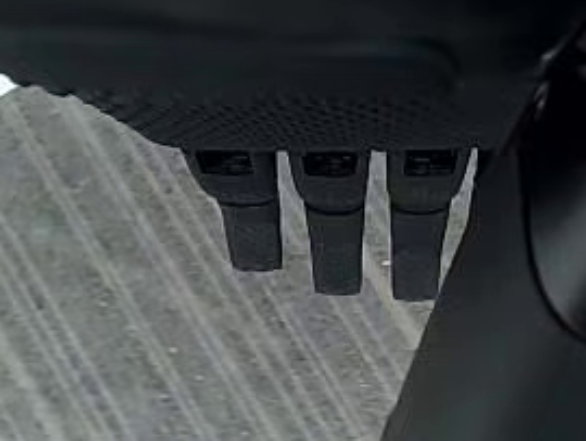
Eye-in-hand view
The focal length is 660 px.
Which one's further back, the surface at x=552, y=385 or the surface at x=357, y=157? the surface at x=357, y=157
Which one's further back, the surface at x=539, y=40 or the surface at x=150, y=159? the surface at x=150, y=159
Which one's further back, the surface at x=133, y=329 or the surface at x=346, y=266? the surface at x=133, y=329
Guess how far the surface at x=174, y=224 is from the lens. 23.3 inches
